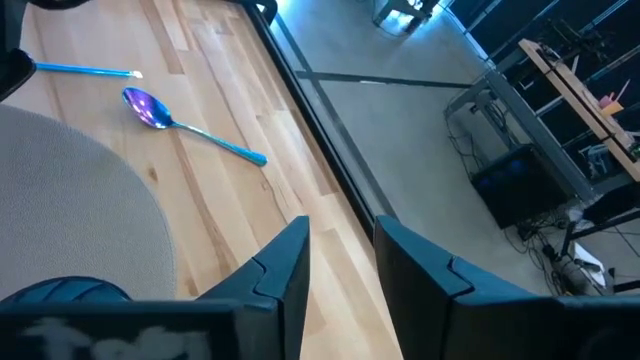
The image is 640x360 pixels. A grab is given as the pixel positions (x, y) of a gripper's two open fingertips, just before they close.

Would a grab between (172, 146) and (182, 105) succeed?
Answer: No

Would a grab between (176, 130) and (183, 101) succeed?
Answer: No

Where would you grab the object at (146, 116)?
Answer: [[128, 128], [163, 99]]

